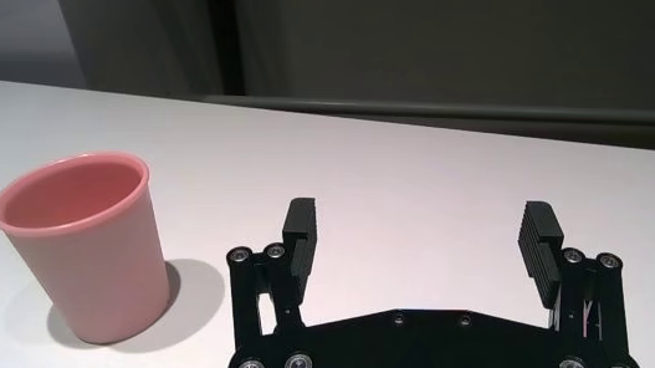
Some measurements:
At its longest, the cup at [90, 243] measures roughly 9.8 centimetres.
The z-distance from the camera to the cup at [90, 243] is 21.8 centimetres.
